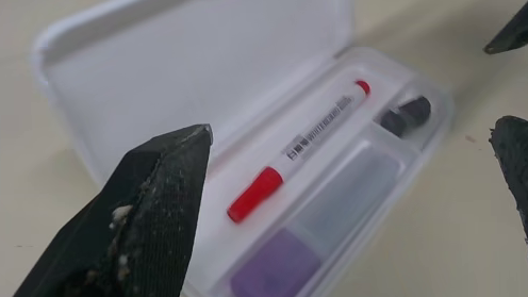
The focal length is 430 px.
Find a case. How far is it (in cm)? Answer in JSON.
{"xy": [236, 44], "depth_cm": 23.4}
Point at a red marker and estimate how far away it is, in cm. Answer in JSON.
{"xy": [289, 162], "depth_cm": 23.7}
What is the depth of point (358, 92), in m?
0.29
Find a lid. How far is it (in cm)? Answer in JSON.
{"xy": [205, 45], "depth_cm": 21.9}
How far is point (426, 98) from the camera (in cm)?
30.5
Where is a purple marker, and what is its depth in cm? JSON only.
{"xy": [271, 278], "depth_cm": 18.4}
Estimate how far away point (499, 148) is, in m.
0.10
